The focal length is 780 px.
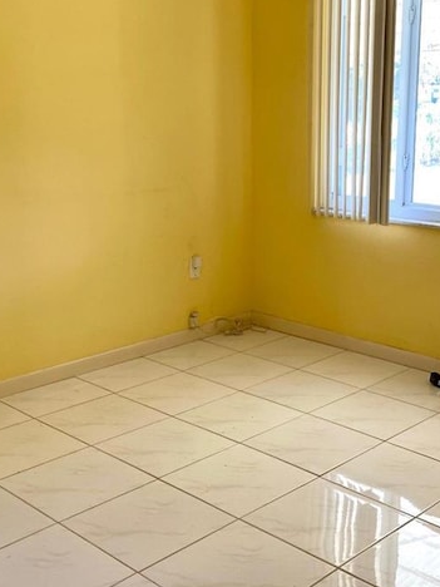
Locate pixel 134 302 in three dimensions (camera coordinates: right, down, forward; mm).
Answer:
(-448, 46, 4166)

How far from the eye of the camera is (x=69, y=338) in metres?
3.91

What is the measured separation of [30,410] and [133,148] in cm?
139

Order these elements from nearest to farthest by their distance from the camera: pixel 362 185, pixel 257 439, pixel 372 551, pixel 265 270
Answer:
pixel 372 551 → pixel 257 439 → pixel 362 185 → pixel 265 270

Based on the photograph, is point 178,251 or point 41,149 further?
point 178,251

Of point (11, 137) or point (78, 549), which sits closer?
point (78, 549)

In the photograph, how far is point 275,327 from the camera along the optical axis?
4.69m

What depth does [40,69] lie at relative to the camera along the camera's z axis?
3.53 metres

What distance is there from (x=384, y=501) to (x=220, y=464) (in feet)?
2.07

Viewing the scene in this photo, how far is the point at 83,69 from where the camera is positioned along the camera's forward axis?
12.1 feet

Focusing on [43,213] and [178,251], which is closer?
[43,213]

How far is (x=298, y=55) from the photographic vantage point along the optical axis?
4.20m

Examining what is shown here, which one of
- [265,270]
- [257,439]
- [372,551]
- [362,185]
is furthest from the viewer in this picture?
[265,270]

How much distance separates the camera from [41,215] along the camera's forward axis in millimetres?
3675

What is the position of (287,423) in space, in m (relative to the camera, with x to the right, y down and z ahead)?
(0.29, 0.55, 3.35)

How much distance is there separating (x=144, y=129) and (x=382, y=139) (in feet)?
3.99

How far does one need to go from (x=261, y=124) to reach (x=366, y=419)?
1935 mm

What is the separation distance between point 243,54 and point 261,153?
1.88 ft

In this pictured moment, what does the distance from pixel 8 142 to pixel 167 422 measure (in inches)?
55.5

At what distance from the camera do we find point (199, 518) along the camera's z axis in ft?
8.51

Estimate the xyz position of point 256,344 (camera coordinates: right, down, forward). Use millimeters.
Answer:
(209, 285, 4449)

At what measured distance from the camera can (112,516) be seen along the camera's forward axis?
103 inches

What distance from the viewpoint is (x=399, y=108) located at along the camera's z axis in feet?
12.7
